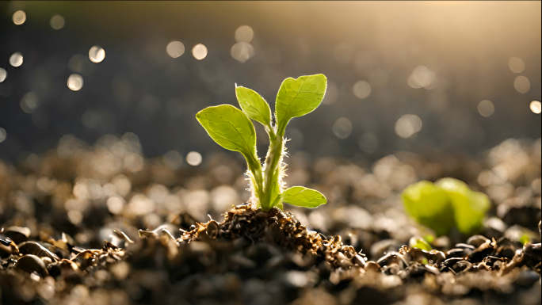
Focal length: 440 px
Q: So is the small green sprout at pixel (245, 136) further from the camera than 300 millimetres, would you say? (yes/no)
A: No
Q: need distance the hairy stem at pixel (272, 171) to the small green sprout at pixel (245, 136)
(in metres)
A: 0.016 metres
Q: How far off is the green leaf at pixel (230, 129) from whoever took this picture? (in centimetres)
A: 15.6 centimetres
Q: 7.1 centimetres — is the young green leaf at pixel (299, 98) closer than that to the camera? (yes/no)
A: No
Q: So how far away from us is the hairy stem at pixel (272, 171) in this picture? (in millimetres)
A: 158 millimetres
